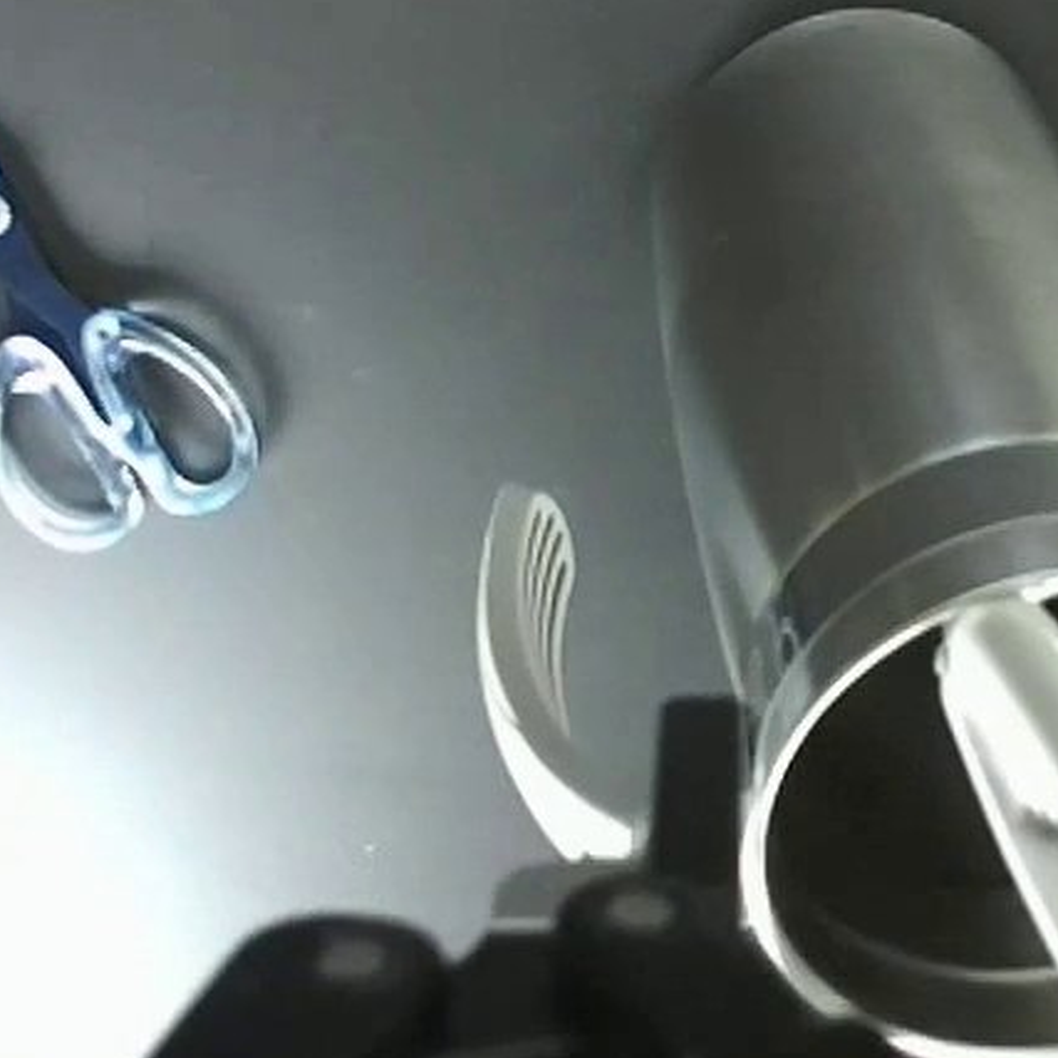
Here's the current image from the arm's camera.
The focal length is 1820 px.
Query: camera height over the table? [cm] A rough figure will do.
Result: 42 cm.
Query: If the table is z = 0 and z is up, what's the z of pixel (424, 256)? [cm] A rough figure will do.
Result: 0 cm.
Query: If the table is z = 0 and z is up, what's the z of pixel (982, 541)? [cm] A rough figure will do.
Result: 22 cm.
